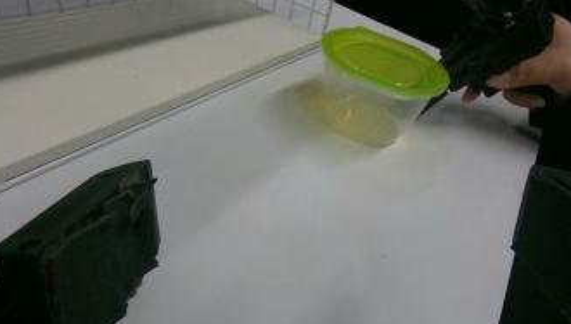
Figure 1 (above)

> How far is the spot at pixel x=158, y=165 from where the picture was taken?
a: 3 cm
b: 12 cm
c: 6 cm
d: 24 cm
d
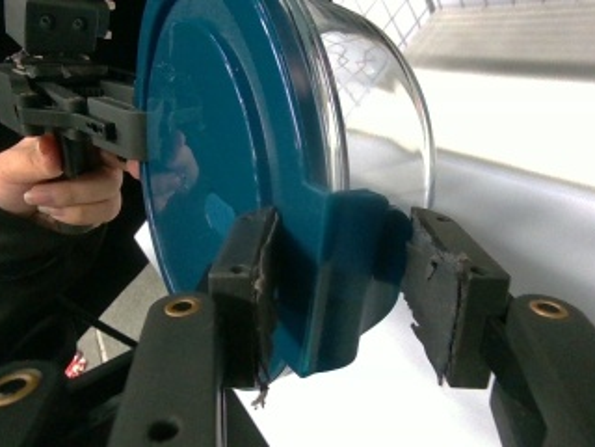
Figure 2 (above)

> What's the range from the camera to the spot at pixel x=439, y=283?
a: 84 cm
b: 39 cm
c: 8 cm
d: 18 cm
c
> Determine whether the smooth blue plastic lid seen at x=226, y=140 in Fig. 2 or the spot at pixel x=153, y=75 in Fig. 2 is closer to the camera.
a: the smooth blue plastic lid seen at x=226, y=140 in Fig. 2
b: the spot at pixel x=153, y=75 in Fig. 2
a
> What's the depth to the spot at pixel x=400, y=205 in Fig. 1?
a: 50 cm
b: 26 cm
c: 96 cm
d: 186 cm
b
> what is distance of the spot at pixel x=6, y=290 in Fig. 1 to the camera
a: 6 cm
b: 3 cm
a
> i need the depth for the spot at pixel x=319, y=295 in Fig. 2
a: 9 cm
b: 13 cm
a
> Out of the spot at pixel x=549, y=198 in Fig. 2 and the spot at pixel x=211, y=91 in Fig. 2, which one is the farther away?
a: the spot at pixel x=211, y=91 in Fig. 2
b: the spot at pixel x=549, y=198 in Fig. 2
b
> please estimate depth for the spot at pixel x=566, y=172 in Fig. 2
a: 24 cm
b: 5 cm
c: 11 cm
a
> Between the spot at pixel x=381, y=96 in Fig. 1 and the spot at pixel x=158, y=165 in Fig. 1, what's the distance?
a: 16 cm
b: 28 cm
a
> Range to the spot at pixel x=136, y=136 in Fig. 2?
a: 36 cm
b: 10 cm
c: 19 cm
c
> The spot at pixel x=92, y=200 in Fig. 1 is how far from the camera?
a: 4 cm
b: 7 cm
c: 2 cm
b
